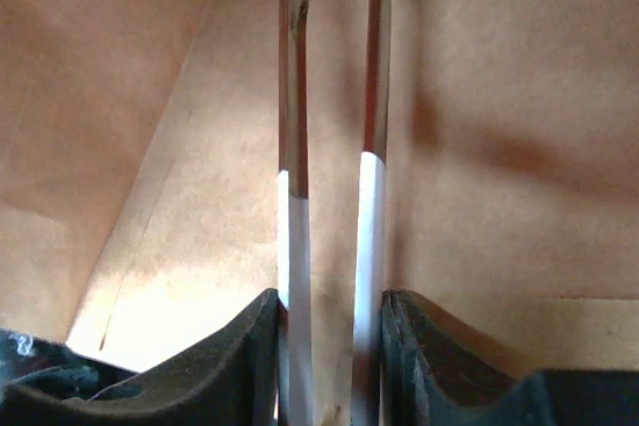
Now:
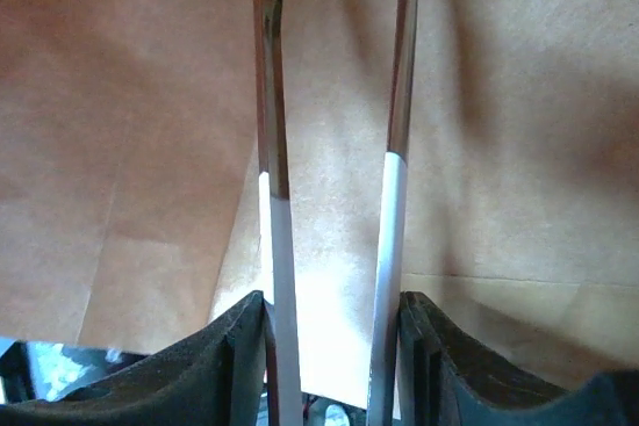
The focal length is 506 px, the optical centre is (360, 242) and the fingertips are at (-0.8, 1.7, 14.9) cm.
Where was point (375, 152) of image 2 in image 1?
[327, 148]
